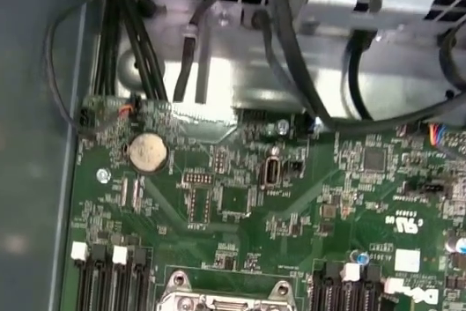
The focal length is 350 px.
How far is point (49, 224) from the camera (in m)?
0.17
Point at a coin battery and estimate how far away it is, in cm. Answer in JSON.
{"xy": [148, 152], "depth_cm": 18.5}
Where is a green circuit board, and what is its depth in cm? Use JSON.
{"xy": [272, 212], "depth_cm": 18.9}
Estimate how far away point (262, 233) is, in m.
0.19
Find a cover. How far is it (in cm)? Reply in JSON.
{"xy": [225, 303], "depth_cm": 18.2}
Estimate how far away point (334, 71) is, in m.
0.21
